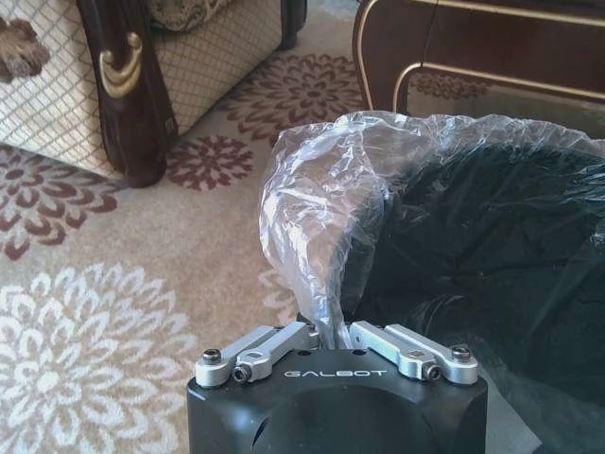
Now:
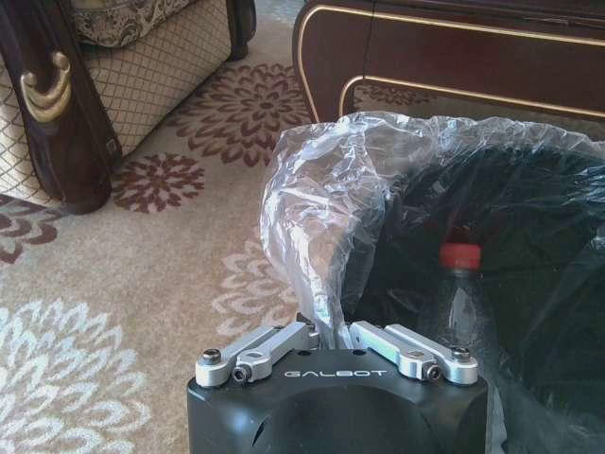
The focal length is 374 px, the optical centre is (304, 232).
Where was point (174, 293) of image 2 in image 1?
[223, 265]
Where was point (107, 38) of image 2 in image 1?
[175, 21]
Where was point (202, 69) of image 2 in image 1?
[254, 57]
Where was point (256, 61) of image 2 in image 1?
[305, 52]
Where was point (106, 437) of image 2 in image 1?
[160, 389]
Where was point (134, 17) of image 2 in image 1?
[200, 2]
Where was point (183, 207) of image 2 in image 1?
[233, 186]
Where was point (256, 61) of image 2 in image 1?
[305, 51]
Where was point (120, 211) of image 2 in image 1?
[174, 187]
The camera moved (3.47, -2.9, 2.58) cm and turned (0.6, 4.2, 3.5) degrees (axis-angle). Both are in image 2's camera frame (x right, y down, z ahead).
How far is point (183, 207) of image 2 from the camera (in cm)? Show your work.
In image 1: (233, 186)
Lens distortion: small
Corrected for the turn = (233, 186) rotated by (-0.6, -4.2, -3.5) degrees = (202, 195)
Parallax in x = 202 - 183 = 19 px
Pixels from centre = 202 - 304 = -102 px
Depth = (focal length × move right - pixels from centre × move ahead) / parallax = (374 × 3.47 - (-102) × 2.58) / 19 = (1297.78 - (-263.16)) / 19 = 1560.94 / 19 = 82.2 cm
